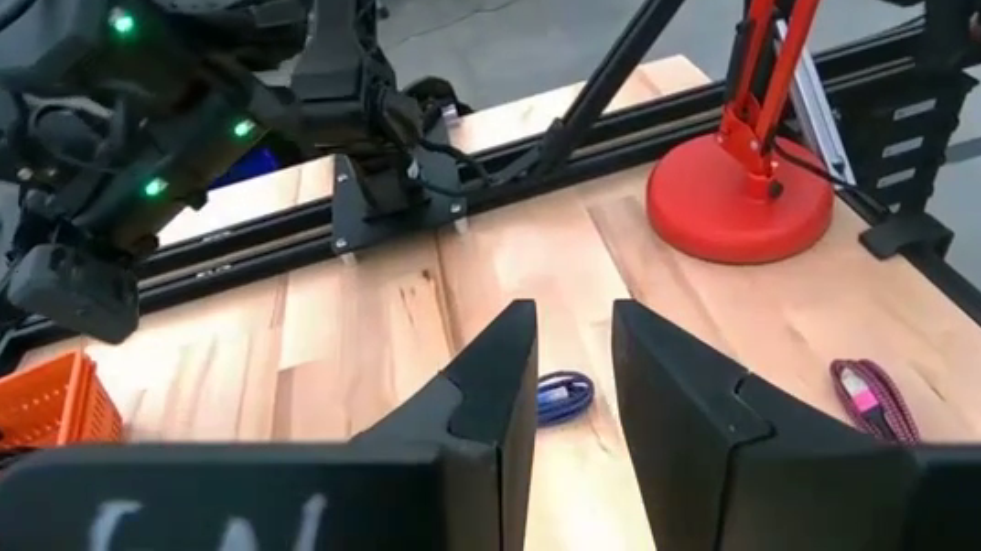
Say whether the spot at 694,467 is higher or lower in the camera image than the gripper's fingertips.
The spot at 694,467 is lower in the camera image.
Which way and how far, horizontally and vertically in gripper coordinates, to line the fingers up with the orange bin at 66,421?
It's 0.298 meters left and 0.185 meters down in the gripper's frame.
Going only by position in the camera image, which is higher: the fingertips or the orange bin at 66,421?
In the camera image, the fingertips appear higher than the orange bin at 66,421.
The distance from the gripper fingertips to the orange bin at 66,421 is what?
It's 0.407 meters.
